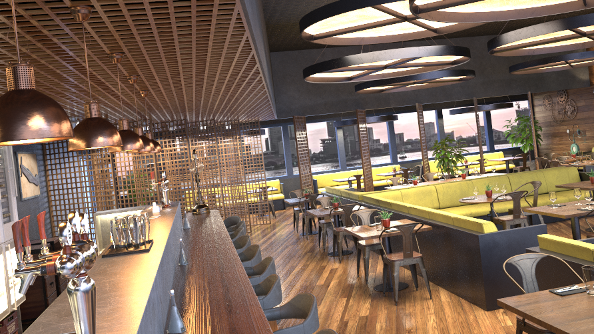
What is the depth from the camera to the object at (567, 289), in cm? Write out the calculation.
Edges: (550, 291), (584, 285)
Actual span across the view ≈ 23.2 cm
Apparent span = √((584 − 550)² + (291 − 285)²) = 35 px
Focal length ≈ 590 px
Distance = focal length × actual span ÷ apparent span = 590 × 23.2 ÷ 35 = 391.1 cm
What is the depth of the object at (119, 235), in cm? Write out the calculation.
Edges: (115, 217), (117, 250)
Actual span across the view ≈ 20.2 cm
Apparent span = √((117 − 115)² + (250 − 217)²) = 33 px
Distance = focal length × actual span ÷ apparent span = 590 × 20.2 ÷ 33 = 361.2 cm
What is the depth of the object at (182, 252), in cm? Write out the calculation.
Edges: (181, 238), (181, 265)
Actual span across the view ≈ 21.7 cm
Apparent span = 265 − 238 = 27 px
Distance = focal length × actual span ÷ apparent span = 590 × 21.7 ÷ 27 = 474.2 cm
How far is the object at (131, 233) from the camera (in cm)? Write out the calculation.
Edges: (129, 215), (132, 247)
Actual span across the view ≈ 20.3 cm
Apparent span = √((132 − 129)² + (247 − 215)²) = 32 px
Distance = focal length × actual span ÷ apparent span = 590 × 20.3 ÷ 32 = 374.3 cm
